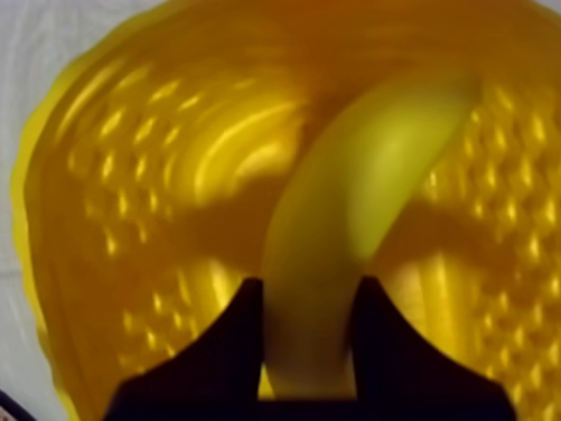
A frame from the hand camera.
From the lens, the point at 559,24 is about 19cm away.
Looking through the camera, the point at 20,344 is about 24cm away.
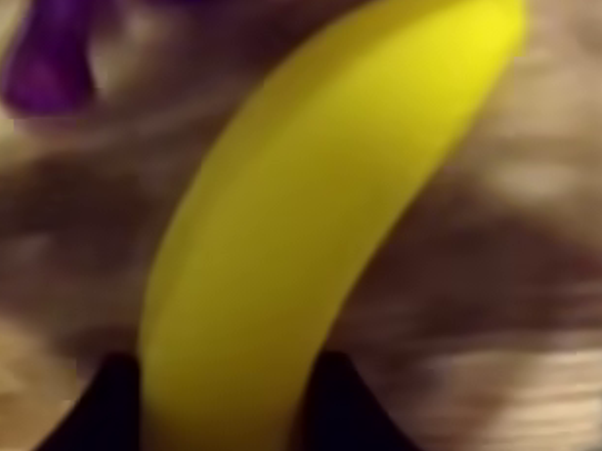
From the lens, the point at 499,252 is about 15cm away.
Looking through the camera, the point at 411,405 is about 16cm away.
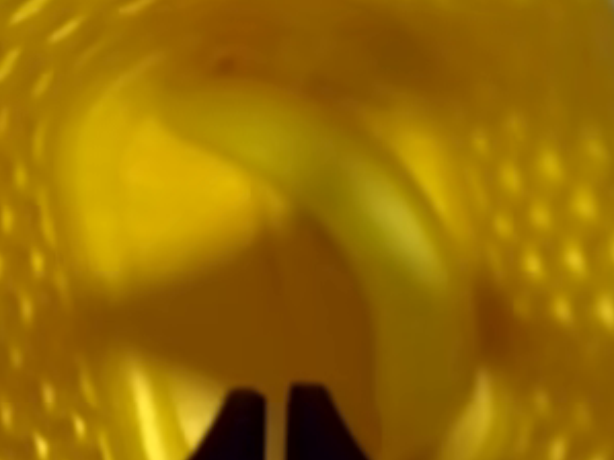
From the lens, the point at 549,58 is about 20cm away.
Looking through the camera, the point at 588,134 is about 20cm away.
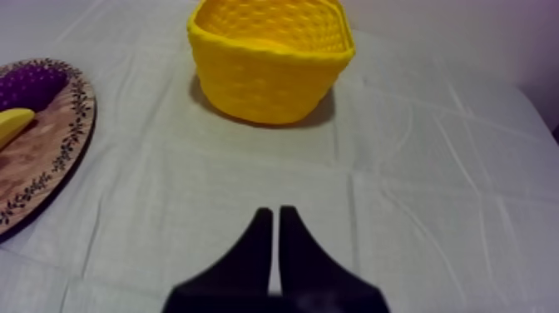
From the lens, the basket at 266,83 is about 32cm away.
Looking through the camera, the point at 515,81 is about 67cm away.
